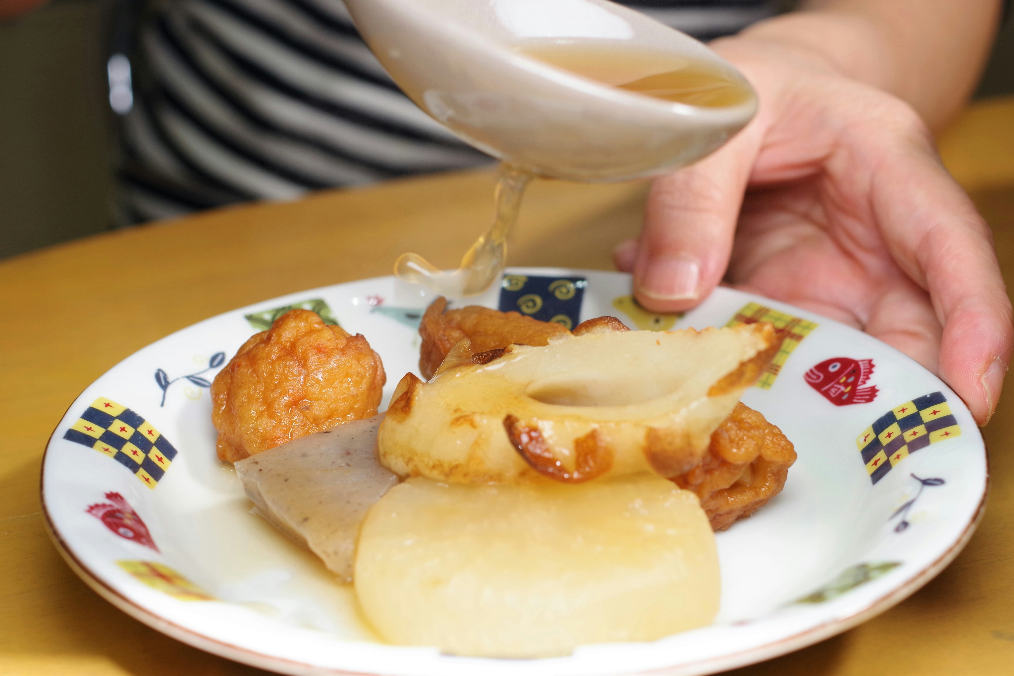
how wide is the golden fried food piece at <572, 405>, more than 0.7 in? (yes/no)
yes
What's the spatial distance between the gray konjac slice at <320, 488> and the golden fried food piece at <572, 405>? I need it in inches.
2.3 in
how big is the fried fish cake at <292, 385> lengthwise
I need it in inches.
1.7 in
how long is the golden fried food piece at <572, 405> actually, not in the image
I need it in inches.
3.3 in
